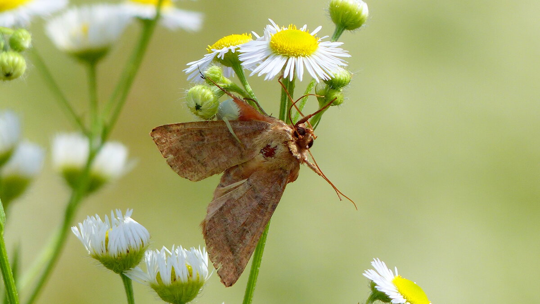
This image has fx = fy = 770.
Q1. How far should the jaws open to grab the flower bud located at (114, 240)?
A1. 0.5 inches

Q2. Distance, the green stem located at (57, 91) to the yellow disc floret located at (294, 43)?
A2. 2.0 inches

